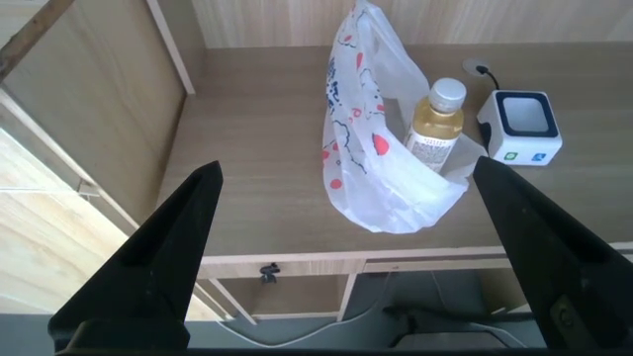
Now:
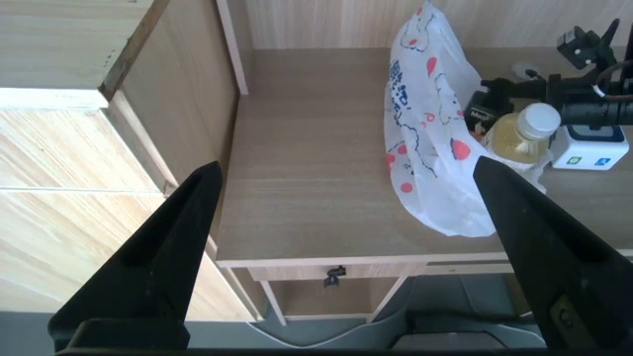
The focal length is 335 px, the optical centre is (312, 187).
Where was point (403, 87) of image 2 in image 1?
[335, 83]
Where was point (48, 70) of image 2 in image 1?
out of view
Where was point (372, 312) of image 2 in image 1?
[339, 311]
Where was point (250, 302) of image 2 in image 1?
[213, 300]
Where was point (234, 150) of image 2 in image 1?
[175, 149]
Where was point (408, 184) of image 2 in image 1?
[338, 180]
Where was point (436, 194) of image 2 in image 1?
[363, 190]
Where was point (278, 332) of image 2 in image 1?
[249, 331]
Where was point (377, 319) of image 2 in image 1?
[346, 318]
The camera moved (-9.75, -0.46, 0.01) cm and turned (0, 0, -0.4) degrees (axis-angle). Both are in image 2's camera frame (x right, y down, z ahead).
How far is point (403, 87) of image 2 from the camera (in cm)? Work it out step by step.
In image 1: (335, 83)
Lens distortion: small
With the camera's turn undone = (335, 83) rotated by (0, 0, 0.4) degrees = (336, 83)
Parallax in x = 336 - 403 = -67 px
Pixels from centre = 336 - 312 = 24 px
Depth = (focal length * move right - pixels from centre * move ahead) / parallax = (335 * (-9.75) - 24 * 0.01) / (-67) = (-3266.25 - 0.24) / (-67) = -3266.49 / (-67) = 48.8 cm
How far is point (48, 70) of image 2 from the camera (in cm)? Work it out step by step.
In image 1: out of view, so can't triangulate
Estimated depth: about 27.1 cm
